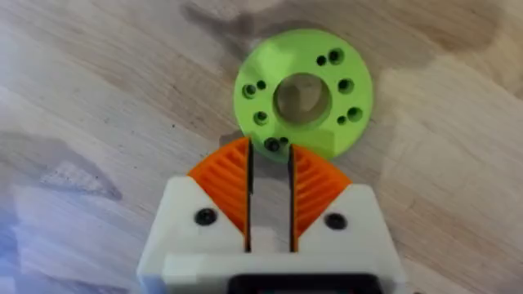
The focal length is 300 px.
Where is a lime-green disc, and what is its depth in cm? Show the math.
Location: (302, 51)
Edge pixels: (233, 99), (372, 89)
Size in pixels = √((372 − 233)² + (99 − 89)²) = 139 px
Actual size ≈ 8.9 cm
Depth = focal length × actual size ÷ size in pixels = 300 × 8.9 ÷ 139 = 19.2 cm
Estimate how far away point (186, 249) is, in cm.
12.0
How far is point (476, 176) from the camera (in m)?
0.220
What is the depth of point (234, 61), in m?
0.210
